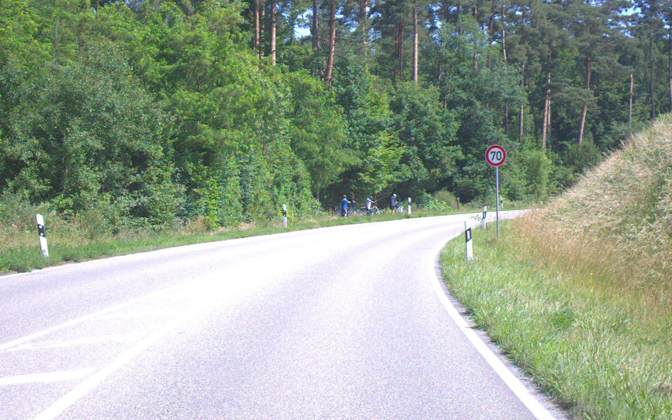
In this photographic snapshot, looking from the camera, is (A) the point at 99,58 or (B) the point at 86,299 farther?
(A) the point at 99,58

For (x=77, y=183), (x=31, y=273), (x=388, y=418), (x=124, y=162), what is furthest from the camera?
(x=124, y=162)

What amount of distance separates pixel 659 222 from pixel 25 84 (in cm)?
2424

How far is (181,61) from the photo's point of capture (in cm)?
5980

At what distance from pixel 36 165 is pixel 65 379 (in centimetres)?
3689

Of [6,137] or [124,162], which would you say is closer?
[6,137]

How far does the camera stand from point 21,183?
44.6 m

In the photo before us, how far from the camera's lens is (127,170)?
47.8m

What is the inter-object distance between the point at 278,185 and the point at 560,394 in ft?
182

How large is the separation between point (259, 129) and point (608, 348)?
45.1 m

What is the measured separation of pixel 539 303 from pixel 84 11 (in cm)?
4307

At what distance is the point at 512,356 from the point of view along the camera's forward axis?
13.1 metres

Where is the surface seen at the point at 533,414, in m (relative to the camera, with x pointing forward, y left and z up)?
(9.77, -1.40, -1.44)

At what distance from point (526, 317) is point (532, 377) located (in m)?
3.68

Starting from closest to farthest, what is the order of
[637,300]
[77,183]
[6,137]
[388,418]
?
[388,418], [637,300], [6,137], [77,183]

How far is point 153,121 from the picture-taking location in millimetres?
50270

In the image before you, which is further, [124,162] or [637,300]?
[124,162]

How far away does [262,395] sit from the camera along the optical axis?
1059 cm

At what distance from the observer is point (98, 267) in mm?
26882

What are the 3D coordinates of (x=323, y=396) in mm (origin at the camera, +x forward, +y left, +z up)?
(10574, 97, -1418)

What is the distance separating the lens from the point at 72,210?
4572 centimetres

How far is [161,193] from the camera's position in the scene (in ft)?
165

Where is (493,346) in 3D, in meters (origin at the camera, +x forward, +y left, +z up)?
(14.19, -1.62, -1.39)
